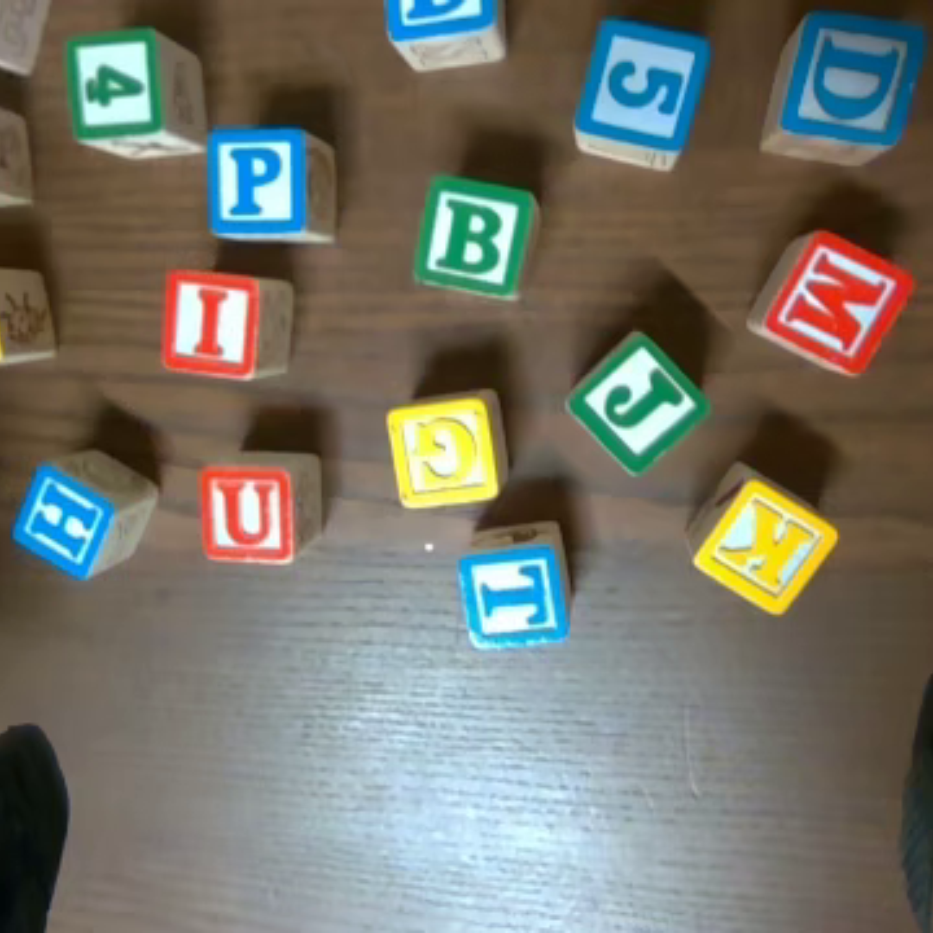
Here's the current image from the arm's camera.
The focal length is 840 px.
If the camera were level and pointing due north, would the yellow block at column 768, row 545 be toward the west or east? east
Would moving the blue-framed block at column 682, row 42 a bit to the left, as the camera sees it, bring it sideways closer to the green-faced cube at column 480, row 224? yes
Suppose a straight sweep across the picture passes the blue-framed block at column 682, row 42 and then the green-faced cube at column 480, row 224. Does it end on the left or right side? left
